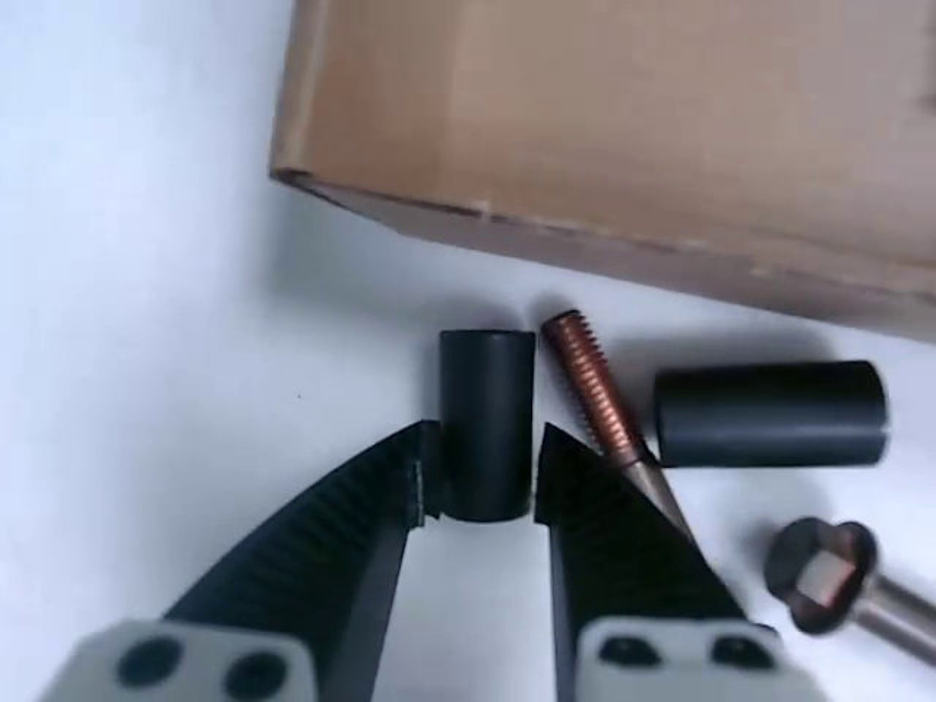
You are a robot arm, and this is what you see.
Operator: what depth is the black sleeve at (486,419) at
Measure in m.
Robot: It's roughly 0.131 m from the lens.
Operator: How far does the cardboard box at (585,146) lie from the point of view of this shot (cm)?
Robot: Its depth is about 13.8 cm.
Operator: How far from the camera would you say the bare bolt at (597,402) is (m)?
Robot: I'd say 0.132 m.
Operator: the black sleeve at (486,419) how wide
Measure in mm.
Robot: I'd put it at 19 mm.
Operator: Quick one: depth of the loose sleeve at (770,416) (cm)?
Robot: Depth: 11.8 cm.
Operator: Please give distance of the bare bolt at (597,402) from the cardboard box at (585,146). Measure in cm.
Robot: Around 5.3 cm.
